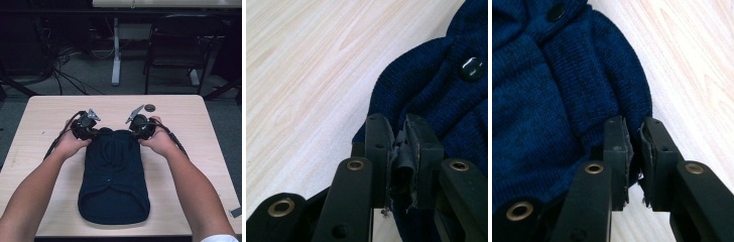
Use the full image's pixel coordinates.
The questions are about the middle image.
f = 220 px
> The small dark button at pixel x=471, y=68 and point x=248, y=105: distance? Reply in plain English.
It comes to 181 mm.
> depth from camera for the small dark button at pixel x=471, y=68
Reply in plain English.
Depth: 94 mm.
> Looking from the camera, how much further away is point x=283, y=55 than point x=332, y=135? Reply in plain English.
I'd say 34 mm.
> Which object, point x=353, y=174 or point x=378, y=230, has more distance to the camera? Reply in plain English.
That's point x=378, y=230.
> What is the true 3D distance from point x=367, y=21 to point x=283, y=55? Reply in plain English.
They're about 84 mm apart.
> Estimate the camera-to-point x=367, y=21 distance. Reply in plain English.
Somewhere near 204 mm.
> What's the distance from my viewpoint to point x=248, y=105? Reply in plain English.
It's 195 mm away.
